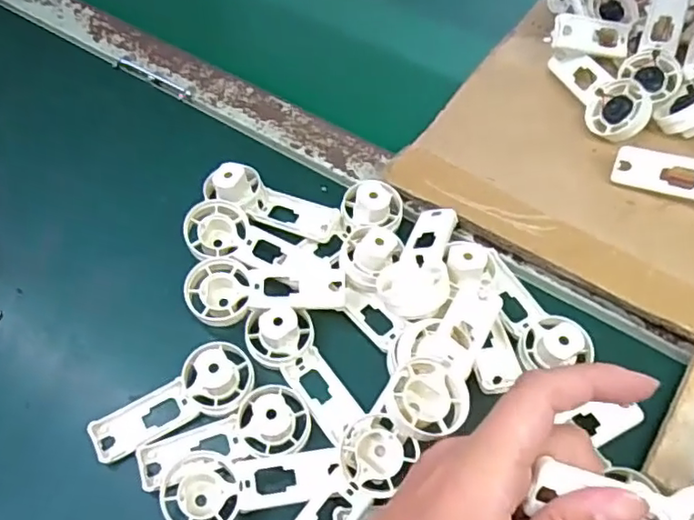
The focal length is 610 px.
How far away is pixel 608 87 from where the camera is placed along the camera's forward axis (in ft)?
1.434

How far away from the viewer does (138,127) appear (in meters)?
0.449

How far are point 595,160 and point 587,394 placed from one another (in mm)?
239

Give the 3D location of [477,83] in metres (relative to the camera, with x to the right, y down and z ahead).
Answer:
(0.099, -0.135, 0.475)

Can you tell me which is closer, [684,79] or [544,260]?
[544,260]

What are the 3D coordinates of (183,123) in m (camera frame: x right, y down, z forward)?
(-0.123, -0.103, 0.453)

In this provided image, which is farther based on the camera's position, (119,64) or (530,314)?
(119,64)

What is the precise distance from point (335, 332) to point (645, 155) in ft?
0.753

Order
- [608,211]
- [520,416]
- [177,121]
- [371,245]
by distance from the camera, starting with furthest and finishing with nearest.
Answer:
[177,121] > [608,211] > [371,245] > [520,416]

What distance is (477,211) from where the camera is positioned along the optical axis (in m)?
0.403

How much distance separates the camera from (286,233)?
39.2 cm

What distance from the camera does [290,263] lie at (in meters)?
0.374

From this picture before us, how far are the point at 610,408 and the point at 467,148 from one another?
0.638 feet

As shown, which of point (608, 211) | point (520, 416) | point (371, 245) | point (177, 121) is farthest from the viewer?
point (177, 121)

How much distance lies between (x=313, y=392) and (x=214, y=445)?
0.204 feet

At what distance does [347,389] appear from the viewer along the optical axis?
0.349 metres

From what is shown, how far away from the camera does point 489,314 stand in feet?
1.100

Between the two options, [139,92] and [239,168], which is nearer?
[239,168]

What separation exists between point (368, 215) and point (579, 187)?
143 mm

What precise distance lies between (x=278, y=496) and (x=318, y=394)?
6.5cm

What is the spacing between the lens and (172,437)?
0.332 metres

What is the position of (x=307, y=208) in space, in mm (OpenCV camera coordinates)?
(-26, -34, 409)

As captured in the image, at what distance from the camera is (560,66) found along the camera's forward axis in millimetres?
468
